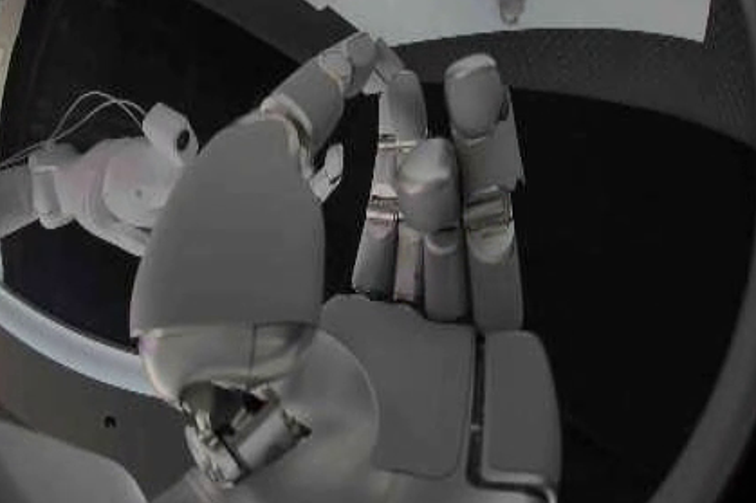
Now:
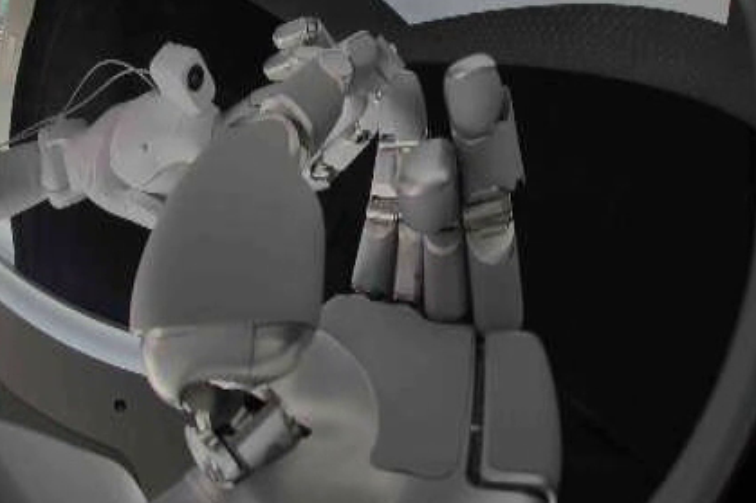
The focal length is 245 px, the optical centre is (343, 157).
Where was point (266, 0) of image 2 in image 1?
[244, 22]
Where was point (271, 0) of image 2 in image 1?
[249, 23]
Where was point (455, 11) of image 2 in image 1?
[420, 37]
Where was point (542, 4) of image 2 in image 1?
[503, 30]
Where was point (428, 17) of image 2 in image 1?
[395, 42]
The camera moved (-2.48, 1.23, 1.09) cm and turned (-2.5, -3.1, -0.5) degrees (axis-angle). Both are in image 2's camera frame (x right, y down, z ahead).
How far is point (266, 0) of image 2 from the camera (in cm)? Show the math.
In image 1: (244, 22)
Lens distortion: too large to triangulate
Depth ≈ 49.8 cm
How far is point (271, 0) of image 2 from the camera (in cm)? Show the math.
In image 1: (249, 23)
Lens distortion: too large to triangulate
Depth ≈ 49.0 cm
